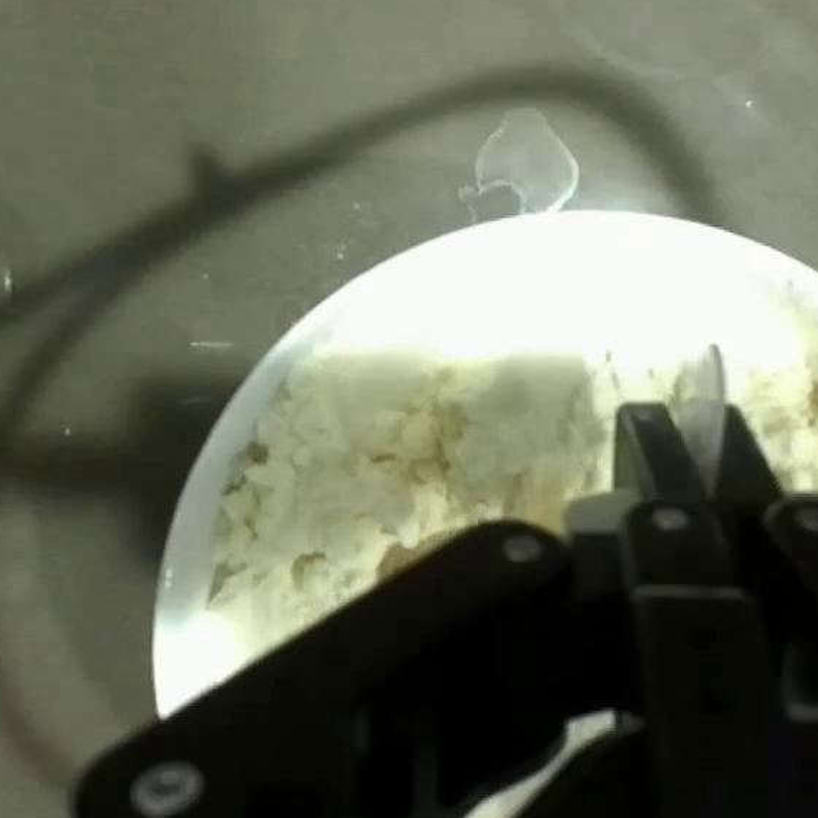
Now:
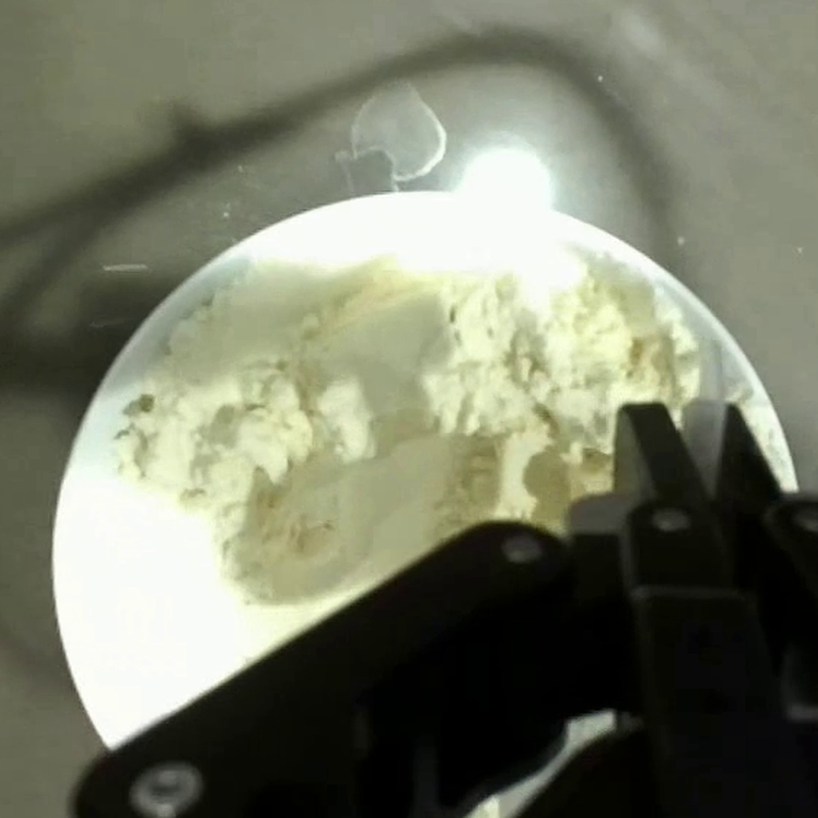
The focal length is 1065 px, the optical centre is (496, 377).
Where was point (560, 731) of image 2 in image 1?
on the gripper
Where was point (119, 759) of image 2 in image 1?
on the gripper
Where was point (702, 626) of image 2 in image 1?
on the gripper
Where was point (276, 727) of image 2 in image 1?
on the gripper
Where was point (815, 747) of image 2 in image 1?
on the gripper
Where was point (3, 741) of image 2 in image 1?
out of view
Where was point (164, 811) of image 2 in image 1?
on the gripper
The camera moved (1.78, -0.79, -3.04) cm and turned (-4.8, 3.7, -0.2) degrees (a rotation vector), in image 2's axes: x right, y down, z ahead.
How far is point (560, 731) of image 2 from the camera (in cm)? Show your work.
Same point in image 1: it moves with the camera, so can't triangulate
Depth by eye ≈ 12.4 cm
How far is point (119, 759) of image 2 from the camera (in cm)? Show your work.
Same point in image 1: it moves with the camera, so can't triangulate
Depth by eye ≈ 8.9 cm
